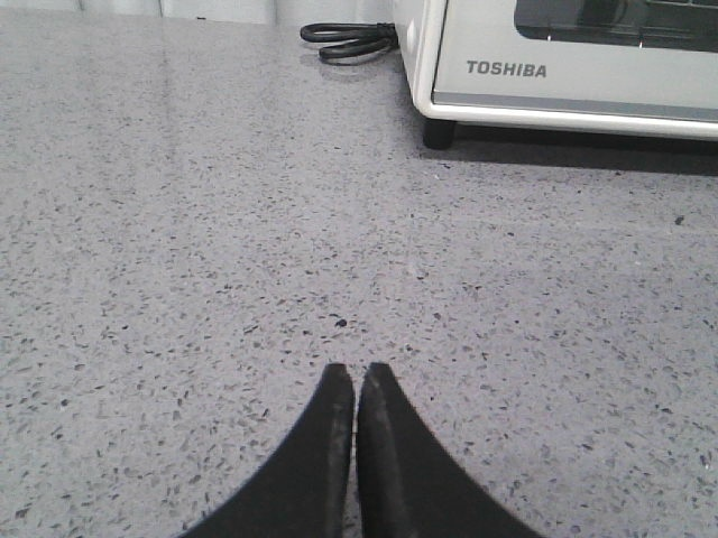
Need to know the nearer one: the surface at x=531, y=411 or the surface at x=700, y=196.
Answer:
surface at x=531, y=411
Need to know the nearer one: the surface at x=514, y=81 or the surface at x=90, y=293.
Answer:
surface at x=90, y=293
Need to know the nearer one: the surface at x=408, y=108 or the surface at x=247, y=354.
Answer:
surface at x=247, y=354
